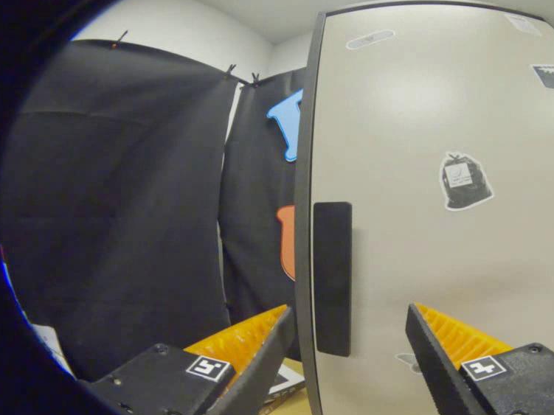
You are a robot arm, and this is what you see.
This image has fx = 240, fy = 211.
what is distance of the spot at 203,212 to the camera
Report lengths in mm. 647 millimetres from the camera.
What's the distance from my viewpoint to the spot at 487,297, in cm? 10.0 centimetres.
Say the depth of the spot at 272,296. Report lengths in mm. It's roughly 556 millimetres from the lens.
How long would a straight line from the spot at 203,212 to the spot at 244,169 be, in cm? About 17.5 centimetres, straight-line.
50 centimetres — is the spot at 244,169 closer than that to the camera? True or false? False
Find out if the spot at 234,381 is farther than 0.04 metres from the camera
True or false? True
